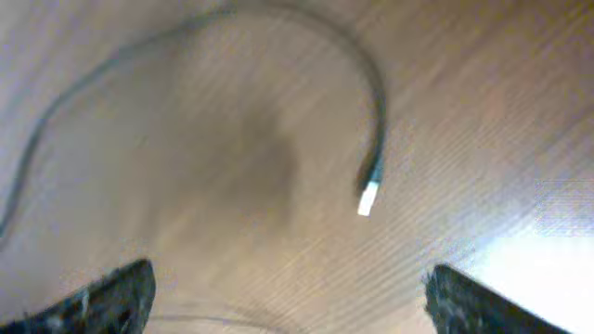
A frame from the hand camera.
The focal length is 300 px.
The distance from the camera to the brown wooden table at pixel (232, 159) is 0.206 m.
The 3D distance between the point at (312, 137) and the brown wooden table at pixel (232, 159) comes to 0.057 m.
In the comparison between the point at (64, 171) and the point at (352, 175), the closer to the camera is the point at (352, 175).
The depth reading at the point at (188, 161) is 0.214 m.
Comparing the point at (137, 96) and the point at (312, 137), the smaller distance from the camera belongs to the point at (312, 137).
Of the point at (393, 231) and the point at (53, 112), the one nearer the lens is the point at (393, 231).
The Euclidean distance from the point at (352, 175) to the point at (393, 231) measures 0.041 m.
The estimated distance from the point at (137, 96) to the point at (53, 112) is 0.083 m.
